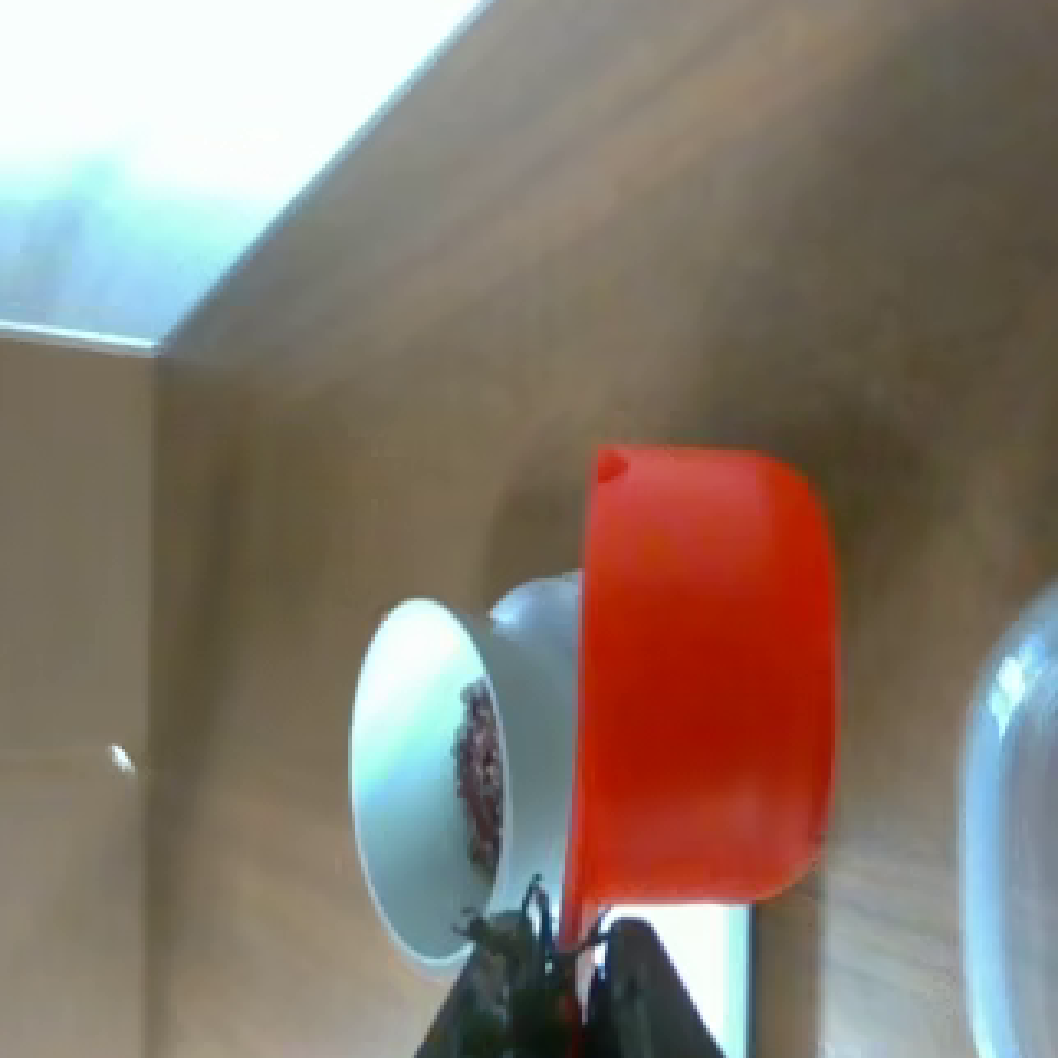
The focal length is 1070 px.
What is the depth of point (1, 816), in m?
1.00
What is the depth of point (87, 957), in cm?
103.8
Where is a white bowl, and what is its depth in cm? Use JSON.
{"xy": [405, 773], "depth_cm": 40.9}
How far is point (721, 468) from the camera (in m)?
0.12
